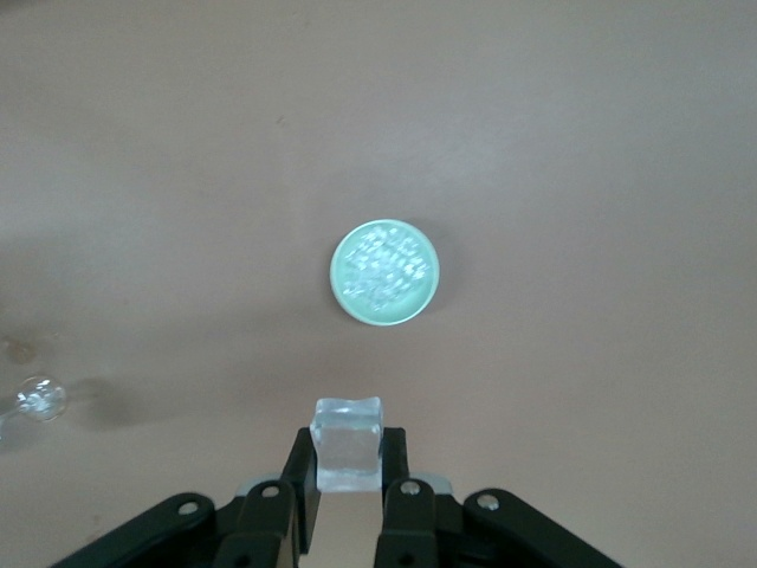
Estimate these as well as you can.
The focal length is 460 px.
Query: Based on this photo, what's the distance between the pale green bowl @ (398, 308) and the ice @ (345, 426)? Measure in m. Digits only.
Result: 0.467
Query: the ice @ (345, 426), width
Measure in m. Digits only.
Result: 0.020
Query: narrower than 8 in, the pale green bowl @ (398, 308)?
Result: Yep.
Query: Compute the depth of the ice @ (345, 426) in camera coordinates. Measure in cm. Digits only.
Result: 14.6
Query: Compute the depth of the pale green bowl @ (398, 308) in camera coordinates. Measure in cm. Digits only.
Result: 61.1
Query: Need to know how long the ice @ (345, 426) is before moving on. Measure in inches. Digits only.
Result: 1.1
